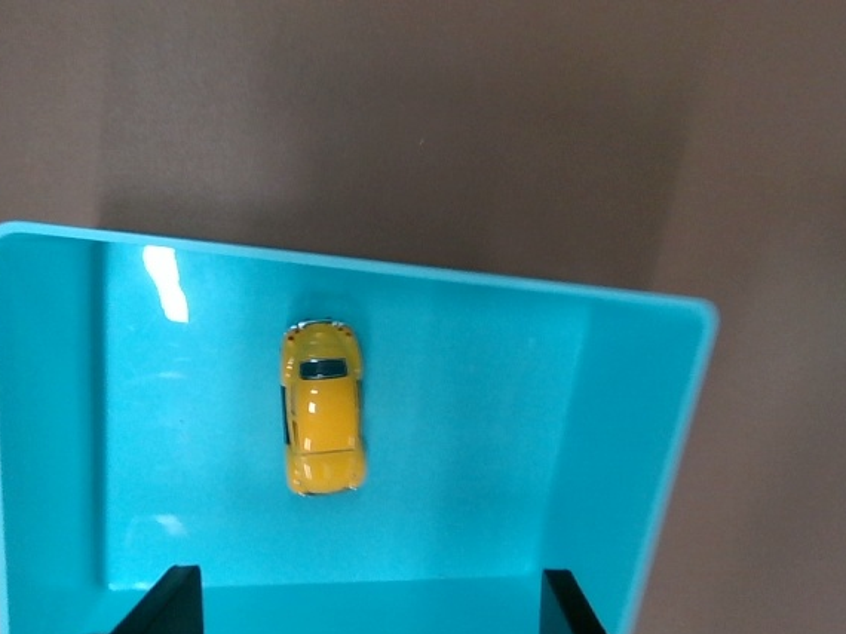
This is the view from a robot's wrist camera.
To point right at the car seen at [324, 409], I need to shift 3.7cm left and 2.4cm up.
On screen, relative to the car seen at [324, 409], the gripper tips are lower.
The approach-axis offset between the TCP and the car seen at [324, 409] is 15.3cm.
